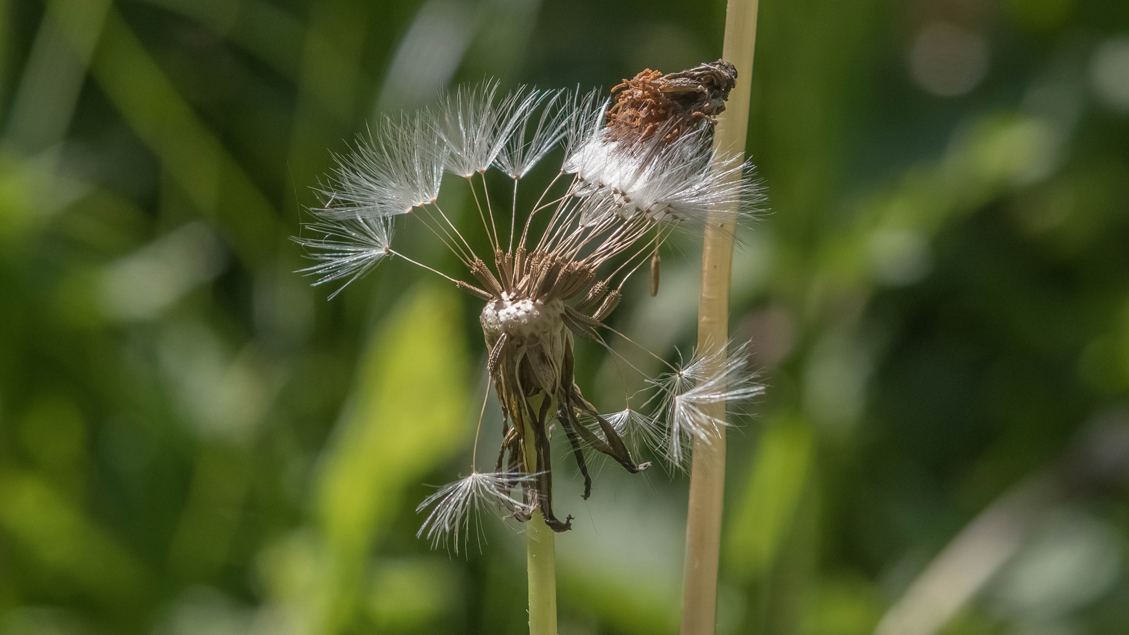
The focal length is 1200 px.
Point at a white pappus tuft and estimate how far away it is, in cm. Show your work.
Location: (661, 177)
Edge pixels: (565, 166), (758, 189)
Span in pixels = √((758 - 565)² + (189 - 166)²) = 194 px
Physical span ≈ 1.4 cm
Distance = focal length · physical span / span in pixels = 1200 · 1.4 / 194 = 8.7 cm
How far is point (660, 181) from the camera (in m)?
0.09
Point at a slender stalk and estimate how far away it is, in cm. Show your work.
Location: (538, 558)
Edge pixels: (534, 400), (545, 633)
Span in pixels = √((545 - 534)² + (633 - 400)²) = 233 px
Physical span ≈ 1.5 cm
Distance = focal length · physical span / span in pixels = 1200 · 1.5 / 233 = 7.7 cm
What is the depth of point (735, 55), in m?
0.08
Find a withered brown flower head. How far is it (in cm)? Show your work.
Location: (545, 253)
Edge pixels: (518, 518), (563, 90)
Span in pixels = √((563 - 518)² + (518 - 90)²) = 430 px
Physical span ≈ 3.2 cm
Distance = focal length · physical span / span in pixels = 1200 · 3.2 / 430 = 8.9 cm
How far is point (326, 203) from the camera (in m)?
0.10
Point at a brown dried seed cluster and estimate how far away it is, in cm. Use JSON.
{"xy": [670, 100], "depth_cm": 8.5}
